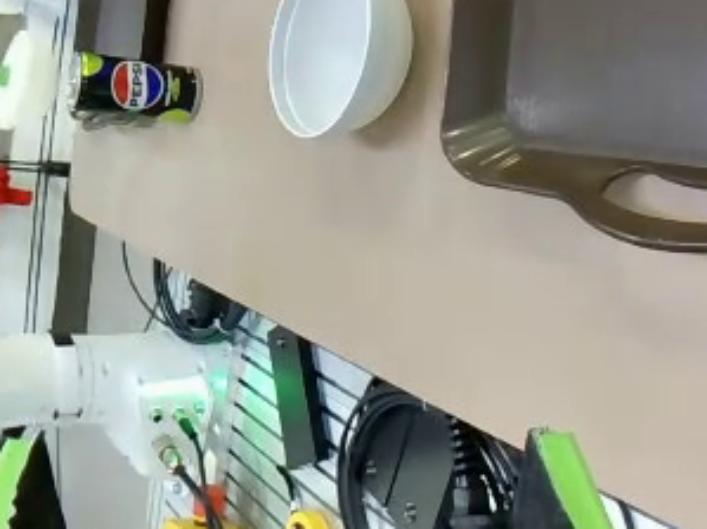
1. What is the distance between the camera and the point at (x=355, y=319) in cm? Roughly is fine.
53 centimeters.
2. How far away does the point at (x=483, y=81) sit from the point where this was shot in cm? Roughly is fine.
41 centimeters.
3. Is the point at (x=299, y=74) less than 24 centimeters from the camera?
No.
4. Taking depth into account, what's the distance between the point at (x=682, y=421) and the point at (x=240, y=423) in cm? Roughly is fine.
71 centimeters.
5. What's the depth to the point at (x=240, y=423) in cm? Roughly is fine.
98 centimeters.
